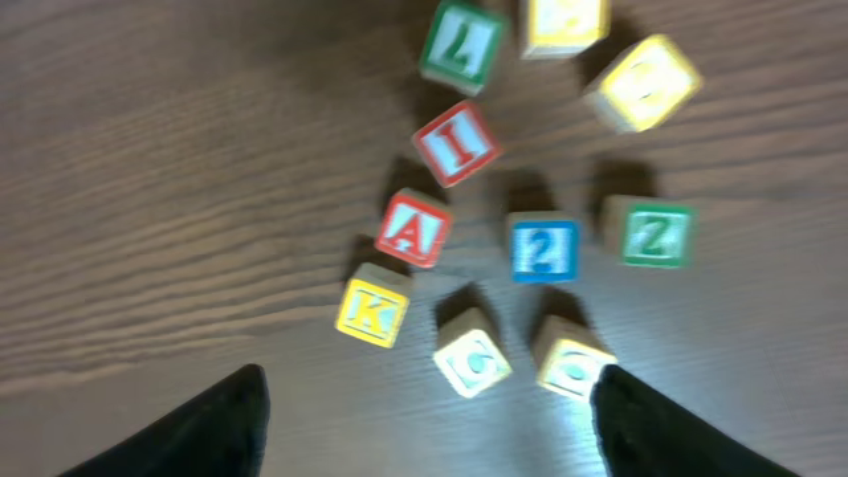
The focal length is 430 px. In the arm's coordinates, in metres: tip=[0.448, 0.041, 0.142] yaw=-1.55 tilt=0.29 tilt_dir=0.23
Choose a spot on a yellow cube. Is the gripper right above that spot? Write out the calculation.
Yellow cube: pixel (375, 304)
Where the gripper would land: (442, 254)
Gap right in the picture ≈ -0.031 m
Gap up in the picture ≈ -0.019 m
Picture right, in the arm's axes = (cos(yaw), sin(yaw)) = (cos(-1.55), sin(-1.55)) = (0.021, -1.000)
Picture up, in the arm's axes = (-sin(yaw), cos(yaw)) = (1.000, 0.021)
Move = gap right × picture right + gap up × picture up = -0.031 × (0.021, -1.000) + (-0.019) × (1.000, 0.021) = (-0.020, 0.031) m
Target = tip + move = (0.448, 0.041) + (-0.020, 0.031) = (0.428, 0.072) m
Length of the move = √((-0.020)² + 0.031²) = 0.037 m
Lined up (within 0.02 m)? 0.037 ≥ 0.02, so no
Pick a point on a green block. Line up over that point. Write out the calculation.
Green block: pixel (467, 31)
Where the gripper would land: (442, 254)
Gap right in the picture ≈ 0.010 m
Gap up in the picture ≈ 0.107 m
Picture right, in the arm's axes = (cos(yaw), sin(yaw)) = (cos(-1.55), sin(-1.55)) = (0.021, -1.000)
Picture up, in the arm's axes = (-sin(yaw), cos(yaw)) = (1.000, 0.021)
Move = gap right × picture right + gap up × picture up = 0.010 × (0.021, -1.000) + 0.107 × (1.000, 0.021) = (0.107, -0.008) m
Target = tip + move = (0.448, 0.041) + (0.107, -0.008) = (0.555, 0.033) m
Length of the move = √(0.107² + (-0.008)²) = 0.107 m
Already lined up (within 0.02 m)? 0.107 ≥ 0.02, so no
